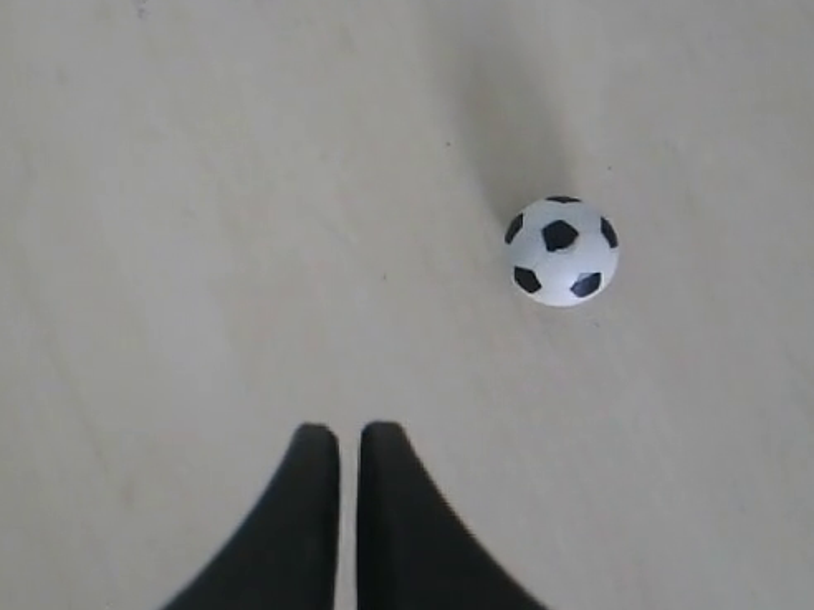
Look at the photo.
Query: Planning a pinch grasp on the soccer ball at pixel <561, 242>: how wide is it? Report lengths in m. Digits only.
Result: 0.03
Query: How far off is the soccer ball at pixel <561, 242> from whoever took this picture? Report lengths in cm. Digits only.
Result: 24
